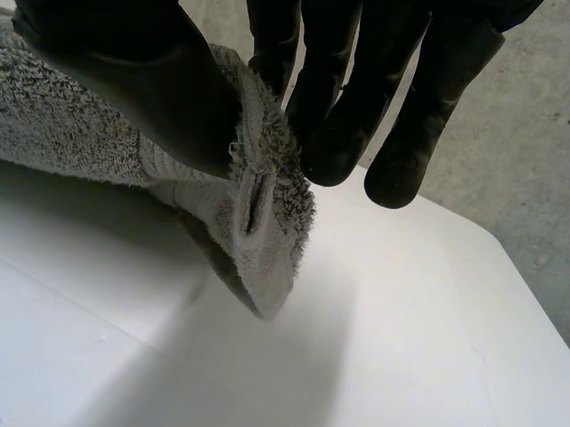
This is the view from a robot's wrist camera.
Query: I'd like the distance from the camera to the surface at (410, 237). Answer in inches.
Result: about 17.0 inches
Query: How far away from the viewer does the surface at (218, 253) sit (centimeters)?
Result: about 25.1 centimeters
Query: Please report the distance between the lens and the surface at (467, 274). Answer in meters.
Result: about 0.407 meters
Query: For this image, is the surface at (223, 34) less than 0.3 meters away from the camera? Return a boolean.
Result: false
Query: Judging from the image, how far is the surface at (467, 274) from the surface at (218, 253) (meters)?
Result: about 0.307 meters
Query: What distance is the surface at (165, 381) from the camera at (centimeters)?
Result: about 16.0 centimeters
